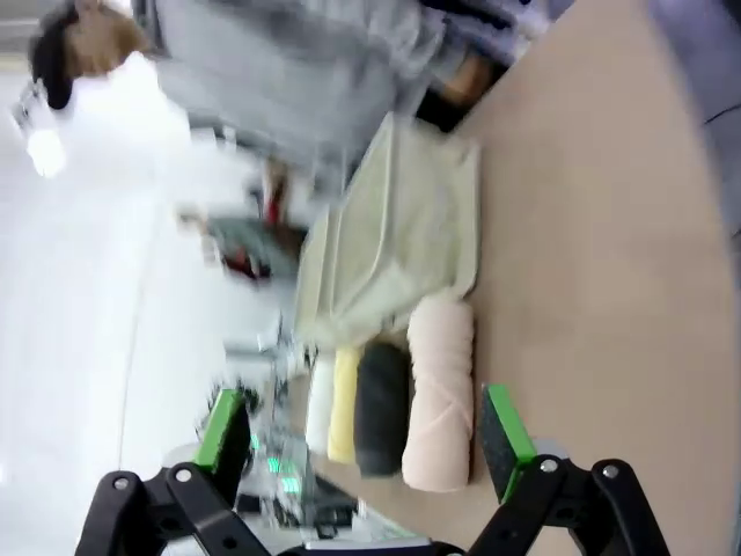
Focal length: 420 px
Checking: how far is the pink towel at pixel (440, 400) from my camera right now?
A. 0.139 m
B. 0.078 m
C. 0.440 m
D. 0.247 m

C

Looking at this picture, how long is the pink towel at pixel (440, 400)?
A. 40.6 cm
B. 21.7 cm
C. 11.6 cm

B

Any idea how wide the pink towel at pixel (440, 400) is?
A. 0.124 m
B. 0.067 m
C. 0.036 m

B

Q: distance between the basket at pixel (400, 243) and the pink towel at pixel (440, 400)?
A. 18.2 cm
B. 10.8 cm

A

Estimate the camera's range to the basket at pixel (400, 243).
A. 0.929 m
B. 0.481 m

B

